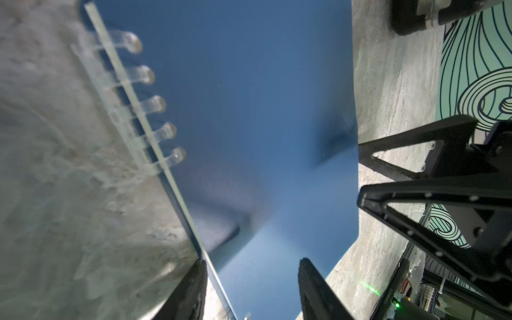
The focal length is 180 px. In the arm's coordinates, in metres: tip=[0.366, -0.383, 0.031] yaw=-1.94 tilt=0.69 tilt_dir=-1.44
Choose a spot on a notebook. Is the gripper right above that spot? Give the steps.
Notebook: pixel (223, 81)
Going straight down, the gripper lands at: (234, 245)
Offset right in the picture ≈ -0.009 m
Offset up in the picture ≈ 0.087 m
Picture right, in the arm's axes = (cos(yaw), sin(yaw)) = (cos(-1.94), sin(-1.94)) = (-0.361, -0.933)
Picture up, in the arm's axes = (-sin(yaw), cos(yaw)) = (0.933, -0.361)
Move = offset right · picture right + offset up · picture up = -0.009 · (-0.361, -0.933) + 0.087 · (0.933, -0.361) = (0.084, -0.023) m
Target = tip + move = (0.366, -0.383) + (0.084, -0.023) = (0.450, -0.406) m
Length of the move = √(0.084² + (-0.023)²) = 0.087 m
Lined up (within 0.02 m)? 0.087 ≥ 0.02, so no
